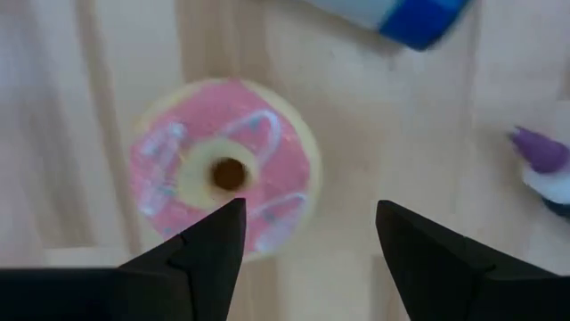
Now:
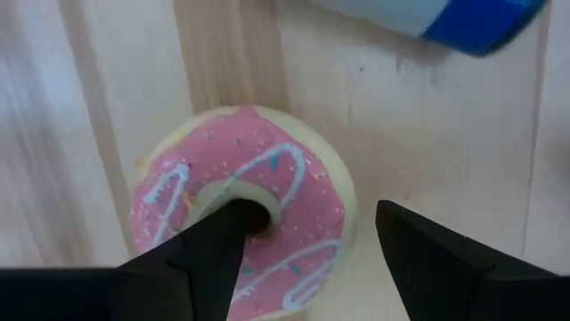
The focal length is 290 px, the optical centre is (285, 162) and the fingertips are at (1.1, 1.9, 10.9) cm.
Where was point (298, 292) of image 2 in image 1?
[270, 235]
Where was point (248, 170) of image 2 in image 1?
[232, 131]
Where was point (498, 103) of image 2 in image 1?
[437, 91]
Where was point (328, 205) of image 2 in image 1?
[297, 163]
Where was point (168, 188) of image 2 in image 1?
[163, 142]
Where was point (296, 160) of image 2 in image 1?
[272, 124]
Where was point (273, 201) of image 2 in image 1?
[252, 157]
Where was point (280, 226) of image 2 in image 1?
[255, 179]
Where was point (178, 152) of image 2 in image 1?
[174, 113]
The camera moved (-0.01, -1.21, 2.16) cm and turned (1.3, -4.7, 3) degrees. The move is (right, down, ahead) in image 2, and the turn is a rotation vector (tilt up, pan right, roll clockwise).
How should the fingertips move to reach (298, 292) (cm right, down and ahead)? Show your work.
Match in image 1: (270, 235)
Lens distortion: small
With the camera's turn undone = (270, 235) rotated by (-1.3, 4.7, -3) degrees = (298, 242)
Parallax in y = 242 - 292 = -50 px
Pixels from centre = 242 - 162 = 80 px
Depth = (focal length · move down - pixels from centre · move ahead) / parallax = (290 · (-1.21) - 80 · 2.16) / (-50) = (-350.9 - 172.8) / (-50) = -523.7 / (-50) = 10.5 cm
Right of the camera = (x - centre x) · depth / focal length = (298 - 285) · 10.5 / 290 = 0.5 cm
Down from the camera = (y - centre y) · depth / focal length = (292 - 162) · 10.5 / 290 = 4.7 cm
From the fingertips = (right, down, depth) - fingertips = (0.5, 4.7, 10.5) - (1.1, 1.9, 10.9) = (-0.6, 2.8, -0.4) cm
If I closed now, would that point be between the fingertips? no
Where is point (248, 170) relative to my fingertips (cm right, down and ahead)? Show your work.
Match in image 1: (232, 131)
Lens distortion: small
With the camera's turn undone = (232, 131) rotated by (-1.3, 4.7, -3) degrees = (255, 140)
Parallax in y = 140 - 170 = -30 px
Pixels from centre = 140 - 162 = -22 px
Depth = (focal length · move down - pixels from centre · move ahead) / parallax = (290 · (-1.21) - (-22) · 2.16) / (-30) = (-350.9 - (-47.52)) / (-30) = -303.38 / (-30) = 10.1 cm
Right of the camera = (x - centre x) · depth / focal length = (248 - 285) · 10.1 / 290 = -1.3 cm
Down from the camera = (y - centre y) · depth / focal length = (170 - 162) · 10.1 / 290 = 0.3 cm
From the fingertips = (right, down, depth) - fingertips = (-1.3, 0.3, 10.1) - (1.1, 1.9, 10.9) = (-2.4, -1.6, -0.8) cm
If I closed now, would that point be between the fingertips? maybe
